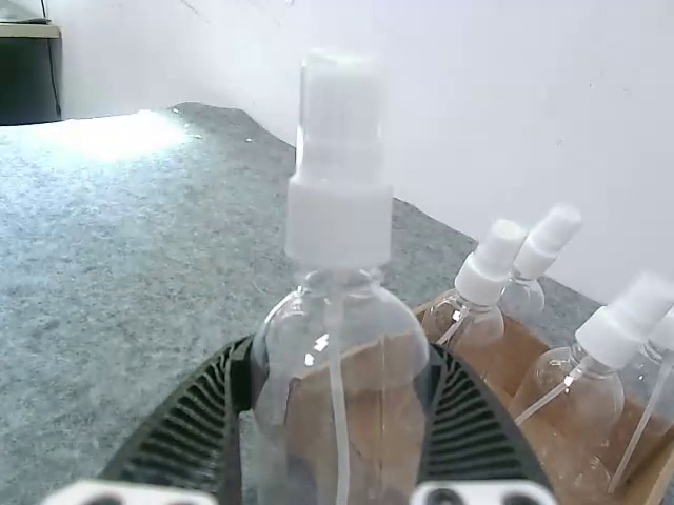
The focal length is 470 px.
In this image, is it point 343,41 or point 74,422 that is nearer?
point 74,422

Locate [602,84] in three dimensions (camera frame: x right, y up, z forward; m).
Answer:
(0.215, 0.142, 0.400)

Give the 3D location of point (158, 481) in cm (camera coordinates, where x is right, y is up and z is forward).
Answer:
(-3.1, -3.7, 7.8)

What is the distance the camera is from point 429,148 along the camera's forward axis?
0.52m

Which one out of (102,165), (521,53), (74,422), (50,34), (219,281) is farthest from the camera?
(50,34)

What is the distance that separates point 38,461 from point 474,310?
22.8cm

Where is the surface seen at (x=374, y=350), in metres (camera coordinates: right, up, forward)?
(0.006, -0.023, 0.113)

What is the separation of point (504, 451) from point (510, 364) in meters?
0.27

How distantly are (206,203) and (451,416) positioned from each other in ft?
1.37

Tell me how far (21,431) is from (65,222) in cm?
20.8

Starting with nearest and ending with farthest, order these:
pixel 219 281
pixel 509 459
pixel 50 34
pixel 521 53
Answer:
pixel 509 459 < pixel 219 281 < pixel 521 53 < pixel 50 34

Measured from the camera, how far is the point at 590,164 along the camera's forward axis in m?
0.43

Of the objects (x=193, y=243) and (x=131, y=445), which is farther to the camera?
(x=193, y=243)

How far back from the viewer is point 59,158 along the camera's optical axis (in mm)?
489

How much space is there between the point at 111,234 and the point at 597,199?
42.6cm

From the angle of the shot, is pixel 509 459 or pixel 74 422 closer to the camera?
pixel 509 459

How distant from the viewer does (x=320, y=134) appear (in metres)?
0.10

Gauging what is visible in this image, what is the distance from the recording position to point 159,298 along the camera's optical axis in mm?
343

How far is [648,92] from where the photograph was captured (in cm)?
38.1

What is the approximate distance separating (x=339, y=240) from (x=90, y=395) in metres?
0.23

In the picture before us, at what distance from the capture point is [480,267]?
232mm

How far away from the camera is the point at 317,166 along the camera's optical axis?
0.327 feet

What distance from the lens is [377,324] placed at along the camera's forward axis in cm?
11.3
